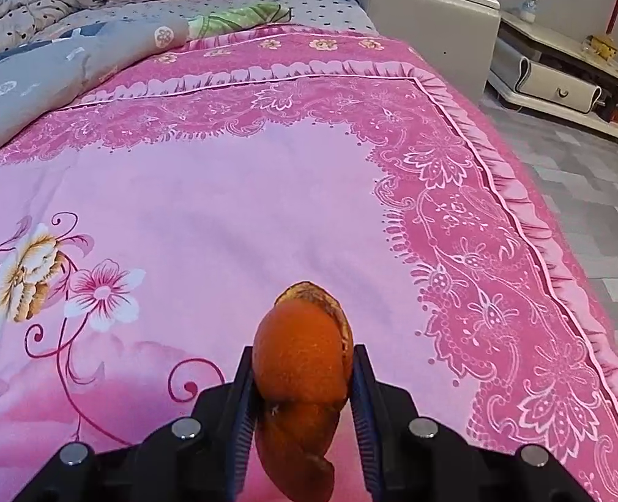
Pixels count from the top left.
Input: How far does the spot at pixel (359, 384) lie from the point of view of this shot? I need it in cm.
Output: 9.8
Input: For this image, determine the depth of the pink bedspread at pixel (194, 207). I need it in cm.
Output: 29.7
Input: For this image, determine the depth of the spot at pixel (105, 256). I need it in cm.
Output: 25.8
